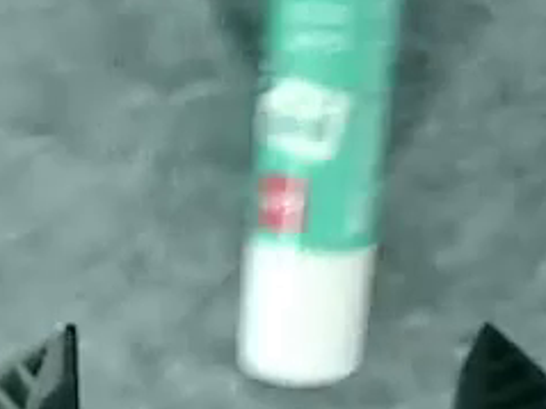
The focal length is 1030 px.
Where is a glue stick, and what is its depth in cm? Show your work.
Location: (320, 140)
Opposite edges: (256, 109), (386, 122)
Size in pixels = √((386 - 256)² + (122 - 109)²) = 131 px
Actual size ≈ 2.1 cm
Depth = focal length · actual size / size in pixels = 1030 · 2.1 / 131 = 16.5 cm
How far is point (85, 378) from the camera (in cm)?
18.6
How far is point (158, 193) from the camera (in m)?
0.179
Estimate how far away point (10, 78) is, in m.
0.177
